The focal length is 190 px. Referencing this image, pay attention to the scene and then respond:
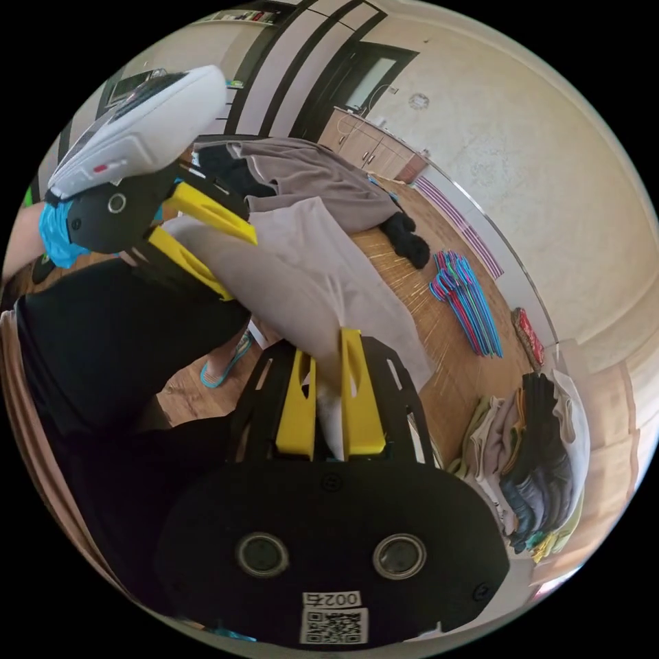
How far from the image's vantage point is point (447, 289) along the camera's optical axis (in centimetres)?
95.9

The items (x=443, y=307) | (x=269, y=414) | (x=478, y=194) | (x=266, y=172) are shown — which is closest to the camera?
(x=269, y=414)

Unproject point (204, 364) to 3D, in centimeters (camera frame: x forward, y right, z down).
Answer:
(115.2, -87.7, 21.4)

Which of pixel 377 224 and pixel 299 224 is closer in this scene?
pixel 299 224

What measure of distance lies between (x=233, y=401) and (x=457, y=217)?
4.07 m

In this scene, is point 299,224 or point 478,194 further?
point 478,194

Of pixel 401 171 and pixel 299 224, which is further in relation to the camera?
pixel 401 171

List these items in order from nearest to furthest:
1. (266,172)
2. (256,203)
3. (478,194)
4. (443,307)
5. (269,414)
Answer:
(269,414) → (256,203) → (266,172) → (443,307) → (478,194)

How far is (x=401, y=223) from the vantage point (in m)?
1.00

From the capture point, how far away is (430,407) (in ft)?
2.10

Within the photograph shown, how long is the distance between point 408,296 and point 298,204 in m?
0.63

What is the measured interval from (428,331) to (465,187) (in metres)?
3.45

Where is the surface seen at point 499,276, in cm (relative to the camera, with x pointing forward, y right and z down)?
(254.3, 299.9, -100.1)

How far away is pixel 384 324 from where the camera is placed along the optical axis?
0.63m

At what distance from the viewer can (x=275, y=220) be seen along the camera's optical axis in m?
0.53

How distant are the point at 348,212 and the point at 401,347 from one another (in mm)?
666

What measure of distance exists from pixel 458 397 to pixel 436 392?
7.62 inches

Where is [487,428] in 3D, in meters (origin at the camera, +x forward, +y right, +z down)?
(0.623, 0.702, 0.427)

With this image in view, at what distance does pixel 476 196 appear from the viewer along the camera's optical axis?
2.21 m

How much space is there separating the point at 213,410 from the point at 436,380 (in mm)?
1324

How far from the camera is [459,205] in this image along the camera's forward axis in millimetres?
2470

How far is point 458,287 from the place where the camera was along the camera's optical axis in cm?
98.6

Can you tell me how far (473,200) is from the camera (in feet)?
7.46
